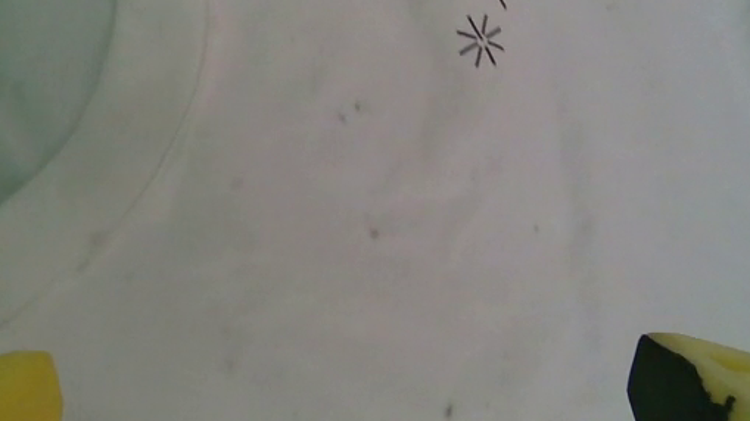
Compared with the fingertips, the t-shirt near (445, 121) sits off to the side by 0.033 m to the right.
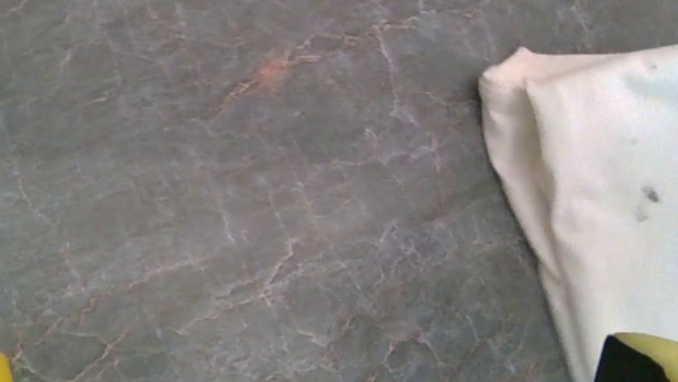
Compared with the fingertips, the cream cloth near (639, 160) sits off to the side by 0.160 m to the right.
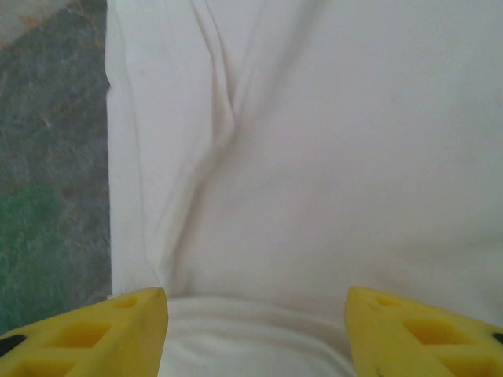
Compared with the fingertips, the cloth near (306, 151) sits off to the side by 0.024 m to the right.
